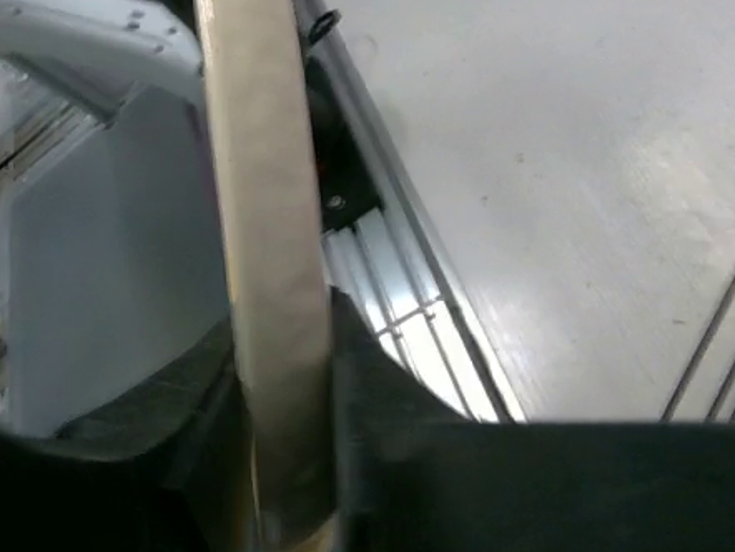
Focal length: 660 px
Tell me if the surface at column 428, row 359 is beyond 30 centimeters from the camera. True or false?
True
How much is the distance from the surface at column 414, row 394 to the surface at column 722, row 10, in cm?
About 48.7 centimeters
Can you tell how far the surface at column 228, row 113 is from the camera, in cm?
About 9.5 centimeters
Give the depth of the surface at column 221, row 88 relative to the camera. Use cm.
About 9.5 centimeters
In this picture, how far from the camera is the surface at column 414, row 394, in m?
About 0.089 meters
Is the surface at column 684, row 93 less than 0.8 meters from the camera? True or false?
True
